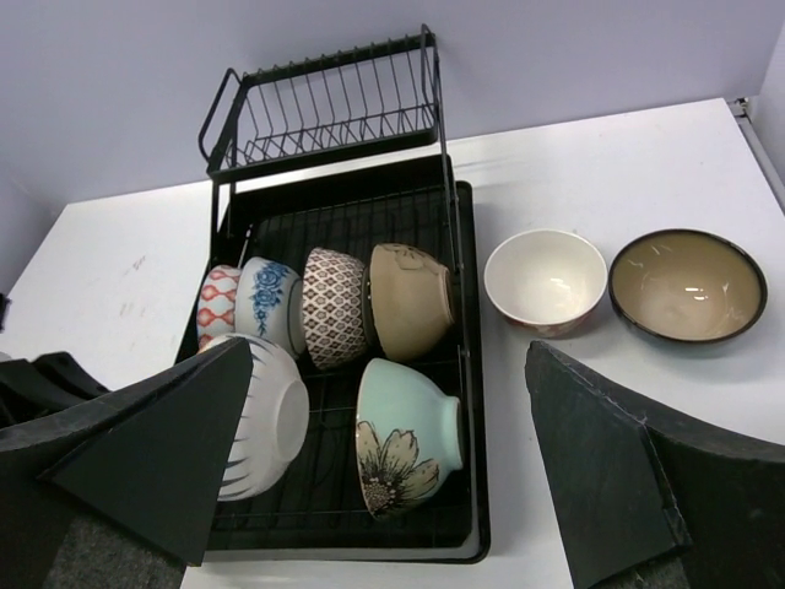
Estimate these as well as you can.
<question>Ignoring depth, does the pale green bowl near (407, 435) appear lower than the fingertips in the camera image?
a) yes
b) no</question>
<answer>a)</answer>
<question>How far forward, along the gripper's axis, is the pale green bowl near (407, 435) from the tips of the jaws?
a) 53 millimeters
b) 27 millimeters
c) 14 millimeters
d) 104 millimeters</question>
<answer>a)</answer>
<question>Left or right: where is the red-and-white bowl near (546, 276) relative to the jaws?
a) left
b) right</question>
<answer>b)</answer>
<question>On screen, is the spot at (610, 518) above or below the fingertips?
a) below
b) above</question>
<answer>a)</answer>
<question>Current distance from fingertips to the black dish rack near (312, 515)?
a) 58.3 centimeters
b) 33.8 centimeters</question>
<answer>b)</answer>
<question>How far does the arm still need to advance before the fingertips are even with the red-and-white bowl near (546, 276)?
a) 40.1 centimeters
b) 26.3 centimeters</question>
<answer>b)</answer>
